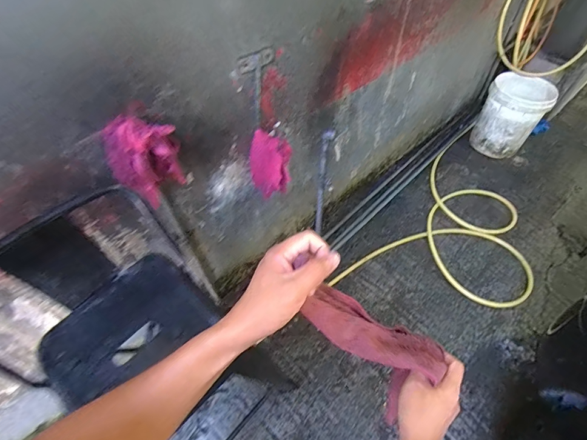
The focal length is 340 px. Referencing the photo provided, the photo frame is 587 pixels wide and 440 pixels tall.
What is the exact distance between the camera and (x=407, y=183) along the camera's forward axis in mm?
1861

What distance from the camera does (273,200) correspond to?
1281 millimetres

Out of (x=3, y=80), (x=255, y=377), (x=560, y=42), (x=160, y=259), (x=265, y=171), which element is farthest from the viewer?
(x=560, y=42)

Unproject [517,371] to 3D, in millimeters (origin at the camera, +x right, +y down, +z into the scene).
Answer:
(861, 584, 1304)

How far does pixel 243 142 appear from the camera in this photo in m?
0.99

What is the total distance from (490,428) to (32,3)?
1702 mm

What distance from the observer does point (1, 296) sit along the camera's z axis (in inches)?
29.31

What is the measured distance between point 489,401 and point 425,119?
1389mm

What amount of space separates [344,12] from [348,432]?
1.38 meters

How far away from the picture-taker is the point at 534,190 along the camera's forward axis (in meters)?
1.85

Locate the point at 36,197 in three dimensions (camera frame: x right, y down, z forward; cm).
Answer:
(-50.9, -4.4, 67.3)

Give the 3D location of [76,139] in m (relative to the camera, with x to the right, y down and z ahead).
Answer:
(-0.428, -0.160, 0.670)

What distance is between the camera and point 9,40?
51.2 centimetres

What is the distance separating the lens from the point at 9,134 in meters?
0.59

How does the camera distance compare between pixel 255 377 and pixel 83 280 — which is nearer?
pixel 83 280

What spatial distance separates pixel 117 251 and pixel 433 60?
151.7cm

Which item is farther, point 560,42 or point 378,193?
point 560,42

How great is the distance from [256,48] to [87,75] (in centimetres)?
38.9

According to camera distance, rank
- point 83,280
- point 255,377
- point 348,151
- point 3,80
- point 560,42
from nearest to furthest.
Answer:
point 3,80, point 83,280, point 255,377, point 348,151, point 560,42

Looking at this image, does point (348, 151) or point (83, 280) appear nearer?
point (83, 280)

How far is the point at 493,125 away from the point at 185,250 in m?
1.76

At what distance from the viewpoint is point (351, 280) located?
1548 mm

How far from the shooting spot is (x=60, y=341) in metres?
0.64
